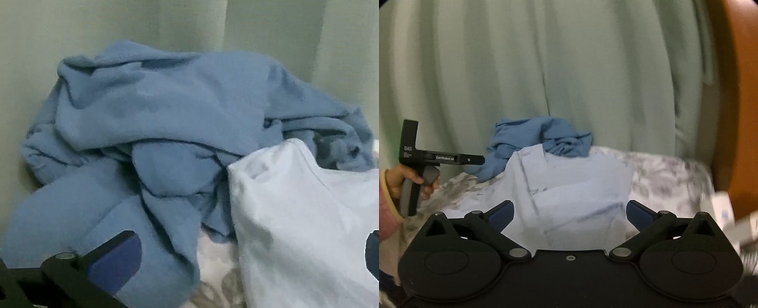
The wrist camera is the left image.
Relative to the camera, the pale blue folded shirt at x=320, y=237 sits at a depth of 9.1 in.
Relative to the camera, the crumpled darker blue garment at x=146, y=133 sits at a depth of 10.4 in.
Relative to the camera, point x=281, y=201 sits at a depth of 9.7 in.
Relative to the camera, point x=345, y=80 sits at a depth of 15.3 in.
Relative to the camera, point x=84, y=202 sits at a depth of 10.7 in.
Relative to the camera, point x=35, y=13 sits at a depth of 13.4 in.
